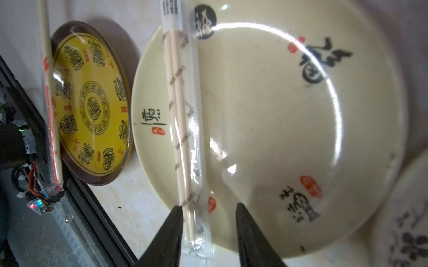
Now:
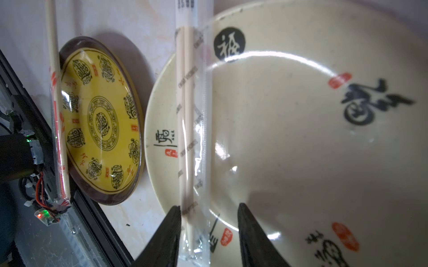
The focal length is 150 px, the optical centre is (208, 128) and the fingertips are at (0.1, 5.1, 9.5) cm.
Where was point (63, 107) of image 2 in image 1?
[55, 94]
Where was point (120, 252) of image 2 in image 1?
[112, 236]
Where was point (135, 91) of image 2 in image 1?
[124, 73]
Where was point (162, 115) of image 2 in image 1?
[148, 94]
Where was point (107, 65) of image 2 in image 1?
[97, 50]
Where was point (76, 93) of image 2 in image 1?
[68, 80]
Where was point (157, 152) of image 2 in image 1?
[144, 131]
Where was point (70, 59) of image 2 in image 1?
[62, 46]
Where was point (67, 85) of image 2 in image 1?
[59, 72]
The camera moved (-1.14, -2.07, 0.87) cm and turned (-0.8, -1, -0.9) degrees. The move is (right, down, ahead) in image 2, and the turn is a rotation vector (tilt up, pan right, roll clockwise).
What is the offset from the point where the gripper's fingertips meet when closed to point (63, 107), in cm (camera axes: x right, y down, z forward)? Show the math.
In image 1: (55, 94)
Lens distortion: small
Corrected for the turn = (55, 94) rotated by (0.8, 1, 0.9) degrees = (60, 90)
Disparity in y = 90 − 107 = -17 px
Pixels from centre = 90 − 128 = -38 px
Depth = (focal length × move down − pixels from centre × move ahead) ÷ disparity = (150 × (-2.07) − (-38) × 0.87) ÷ (-17) = (-310.5 − (-33.06)) ÷ (-17) = -277.44 ÷ (-17) = 16.3 cm
Right of the camera ≈ -15.8 cm
Down from the camera ≈ -2.1 cm
From the fingertips = (right, down, depth) − fingertips = (-15.8, -2.1, 16.3) − (0.1, 5.1, 9.5) = (-15.9, -7.2, 6.8) cm
Between the fingers? no
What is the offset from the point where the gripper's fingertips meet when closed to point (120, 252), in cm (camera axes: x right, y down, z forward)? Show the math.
In image 1: (112, 236)
Lens distortion: small
Corrected for the turn = (112, 236) rotated by (0.8, 1, 0.9) degrees = (115, 230)
Disparity in y = 230 − 252 = -22 px
Pixels from centre = 230 − 128 = 102 px
Depth = (focal length × move down − pixels from centre × move ahead) ÷ disparity = (150 × (-2.07) − 102 × 0.87) ÷ (-22) = (-310.5 − 88.74) ÷ (-22) = -399.24 ÷ (-22) = 18.1 cm
Right of the camera ≈ -10.7 cm
Down from the camera ≈ 14.0 cm
From the fingertips = (right, down, depth) − fingertips = (-10.7, 14.0, 18.1) − (0.1, 5.1, 9.5) = (-10.8, 8.9, 8.6) cm
Between the fingers? no
